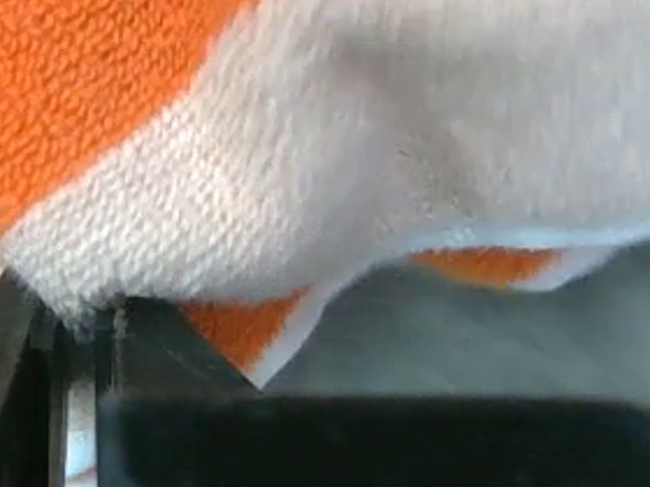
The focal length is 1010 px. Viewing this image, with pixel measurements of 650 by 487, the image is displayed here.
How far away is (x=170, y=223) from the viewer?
0.349ft

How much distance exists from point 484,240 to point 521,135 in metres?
0.018

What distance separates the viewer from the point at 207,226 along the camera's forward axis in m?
0.107

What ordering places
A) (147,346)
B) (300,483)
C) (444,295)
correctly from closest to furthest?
1. (300,483)
2. (147,346)
3. (444,295)

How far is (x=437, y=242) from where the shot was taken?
0.431ft

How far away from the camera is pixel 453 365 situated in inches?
6.59

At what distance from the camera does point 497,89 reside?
114mm

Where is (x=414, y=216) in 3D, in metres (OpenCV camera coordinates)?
(0.010, -0.003, 0.125)

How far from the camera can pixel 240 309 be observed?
0.397ft

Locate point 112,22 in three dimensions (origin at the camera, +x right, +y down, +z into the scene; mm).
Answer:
(-22, -23, 103)

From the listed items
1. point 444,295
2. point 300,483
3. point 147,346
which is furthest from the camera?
point 444,295

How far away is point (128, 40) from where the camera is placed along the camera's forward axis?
0.103 metres

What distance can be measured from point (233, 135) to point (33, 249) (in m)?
0.025

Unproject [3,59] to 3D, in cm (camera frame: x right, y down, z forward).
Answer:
(-3.5, -2.0, 10.5)

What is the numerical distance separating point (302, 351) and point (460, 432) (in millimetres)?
143

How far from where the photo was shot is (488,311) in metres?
0.164

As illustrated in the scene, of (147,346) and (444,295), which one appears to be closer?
(147,346)

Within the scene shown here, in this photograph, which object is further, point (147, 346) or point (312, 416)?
point (147, 346)

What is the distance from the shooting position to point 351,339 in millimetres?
174

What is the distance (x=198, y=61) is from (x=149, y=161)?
1.2 cm

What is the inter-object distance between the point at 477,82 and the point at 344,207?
0.065ft

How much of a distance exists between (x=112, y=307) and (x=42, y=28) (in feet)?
0.101
